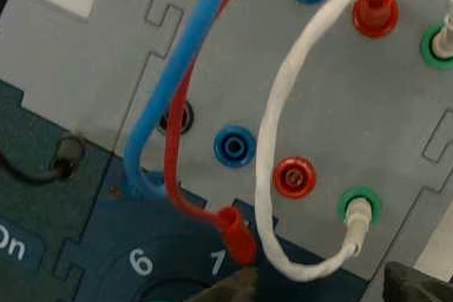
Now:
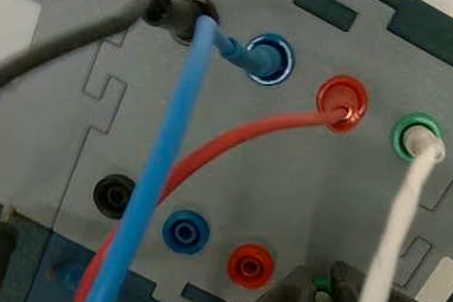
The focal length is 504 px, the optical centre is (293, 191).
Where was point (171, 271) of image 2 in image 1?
[221, 185]
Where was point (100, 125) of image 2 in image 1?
[160, 50]
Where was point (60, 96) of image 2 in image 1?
[125, 26]
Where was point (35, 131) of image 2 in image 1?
[102, 60]
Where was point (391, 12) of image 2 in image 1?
out of view
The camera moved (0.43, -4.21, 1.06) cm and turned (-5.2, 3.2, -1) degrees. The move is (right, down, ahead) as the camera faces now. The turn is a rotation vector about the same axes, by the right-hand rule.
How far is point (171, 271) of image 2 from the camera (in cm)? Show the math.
Same point in image 1: (221, 185)
Lens distortion: small
Corrected for the turn = (221, 185) rotated by (5.2, -3.2, 1) degrees = (192, 137)
Disparity in y = 137 - 271 = -134 px
Pixels from centre = 137 - 191 = -54 px
Depth = (focal length × move down - pixels from centre × move ahead) / disparity = (504 × (-4.21) - (-54) × 1.06) / (-134) = (-2121.84 - (-57.24)) / (-134) = -2064.6 / (-134) = 15.4 cm
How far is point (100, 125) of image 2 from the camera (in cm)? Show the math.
Same point in image 1: (160, 50)
Lens distortion: small
Corrected for the turn = (160, 50) rotated by (5.2, -3.2, 1) degrees = (128, -6)
Disparity in y = -6 - 125 = -131 px
Pixels from centre = -6 - 191 = -197 px
Depth = (focal length × move down - pixels from centre × move ahead) / disparity = (504 × (-4.21) - (-197) × 1.06) / (-131) = (-2121.84 - (-208.82)) / (-131) = -1913.02 / (-131) = 14.6 cm
